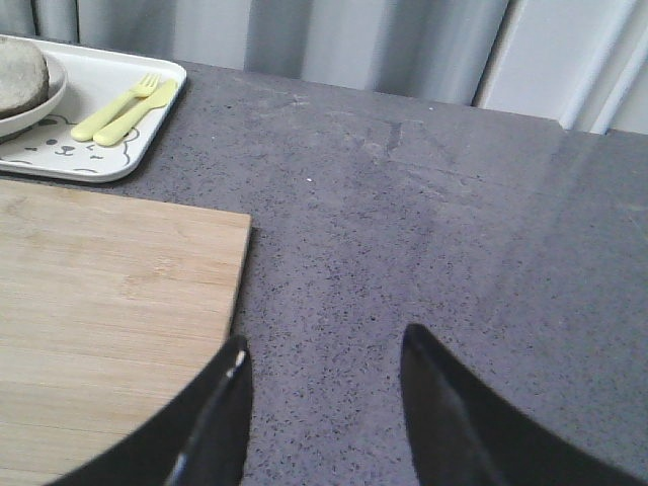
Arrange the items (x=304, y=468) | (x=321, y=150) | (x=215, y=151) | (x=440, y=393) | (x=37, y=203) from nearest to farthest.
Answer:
(x=440, y=393) < (x=304, y=468) < (x=37, y=203) < (x=215, y=151) < (x=321, y=150)

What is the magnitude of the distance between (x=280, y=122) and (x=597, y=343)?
0.39 meters

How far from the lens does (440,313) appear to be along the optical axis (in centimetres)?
38.0

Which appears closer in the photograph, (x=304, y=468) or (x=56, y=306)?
(x=304, y=468)

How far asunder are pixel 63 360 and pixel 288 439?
134 mm

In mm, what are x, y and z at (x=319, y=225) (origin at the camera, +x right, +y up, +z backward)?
(-1, 5, -442)

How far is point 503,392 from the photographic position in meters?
0.33

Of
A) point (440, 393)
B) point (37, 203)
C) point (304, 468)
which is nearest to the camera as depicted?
point (440, 393)

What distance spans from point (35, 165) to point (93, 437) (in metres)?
0.28

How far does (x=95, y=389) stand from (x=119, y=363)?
0.062 ft

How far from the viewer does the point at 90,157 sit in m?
0.46

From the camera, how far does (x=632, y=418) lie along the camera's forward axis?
0.33m

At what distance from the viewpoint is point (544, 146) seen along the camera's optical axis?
641 mm

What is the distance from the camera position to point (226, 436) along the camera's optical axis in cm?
8.8

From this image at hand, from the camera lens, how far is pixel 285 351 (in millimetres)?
329

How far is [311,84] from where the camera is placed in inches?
26.94

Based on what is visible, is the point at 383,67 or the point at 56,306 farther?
the point at 383,67

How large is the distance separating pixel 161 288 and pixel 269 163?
21.2 centimetres

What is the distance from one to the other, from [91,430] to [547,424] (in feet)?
0.88

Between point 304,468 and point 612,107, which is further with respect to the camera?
point 612,107

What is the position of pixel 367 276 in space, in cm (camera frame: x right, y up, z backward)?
(3.7, -3.6, -39.9)

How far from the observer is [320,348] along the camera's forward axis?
336mm

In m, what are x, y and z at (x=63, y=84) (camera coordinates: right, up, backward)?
(-0.260, 0.148, -0.508)
